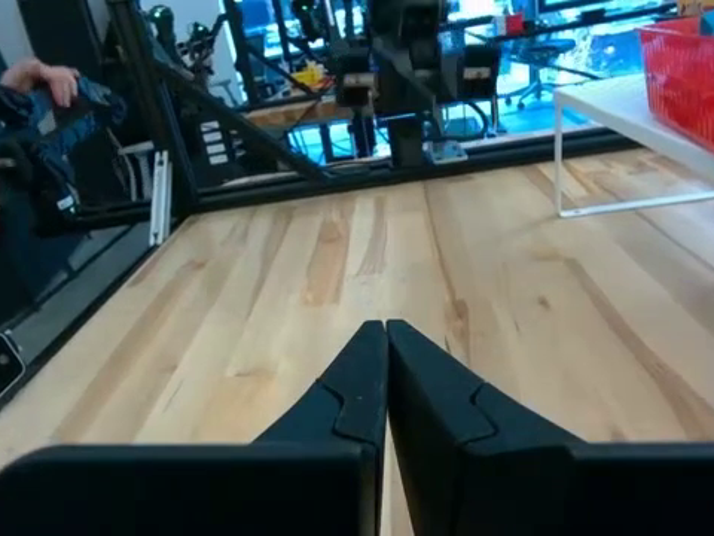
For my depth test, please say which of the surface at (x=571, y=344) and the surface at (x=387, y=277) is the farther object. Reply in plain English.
I'd go with the surface at (x=387, y=277).

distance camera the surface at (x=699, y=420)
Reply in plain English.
Depth: 27.1 cm.

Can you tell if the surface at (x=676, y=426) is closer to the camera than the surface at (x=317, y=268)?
yep

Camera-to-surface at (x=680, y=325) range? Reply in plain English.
The surface at (x=680, y=325) sits about 34.4 cm away.

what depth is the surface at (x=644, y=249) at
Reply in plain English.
Estimated at 44.6 cm.

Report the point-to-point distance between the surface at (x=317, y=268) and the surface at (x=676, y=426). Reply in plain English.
My estimate is 34.4 cm.

